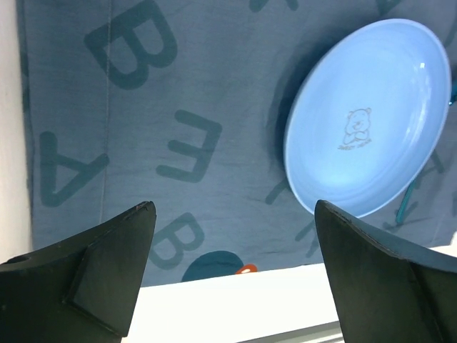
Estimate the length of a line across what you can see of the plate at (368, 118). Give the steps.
Actual size ≈ 19.5 cm
Edges: (302, 205), (432, 32)
Apparent size = sqrt((432 - 302)^2 + (205 - 32)^2) = 216 px
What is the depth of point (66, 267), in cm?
7.3
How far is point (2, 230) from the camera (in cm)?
20.9
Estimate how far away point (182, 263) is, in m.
0.279
